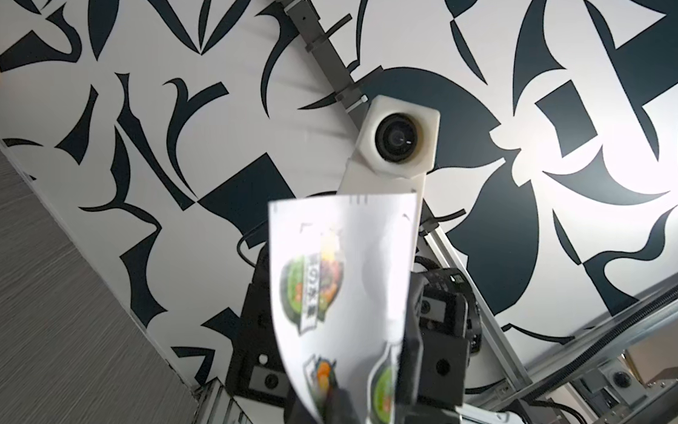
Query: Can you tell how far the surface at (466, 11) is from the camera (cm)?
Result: About 57.5 centimeters from the camera.
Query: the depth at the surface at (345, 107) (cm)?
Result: 58.1 centimeters.
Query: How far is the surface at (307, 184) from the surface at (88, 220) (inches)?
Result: My estimate is 14.2 inches.
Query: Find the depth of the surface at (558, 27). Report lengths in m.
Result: 0.583 meters from the camera.
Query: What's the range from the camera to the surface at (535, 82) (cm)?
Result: Maybe 60.3 centimeters.
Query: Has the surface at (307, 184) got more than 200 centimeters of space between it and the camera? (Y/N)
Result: N
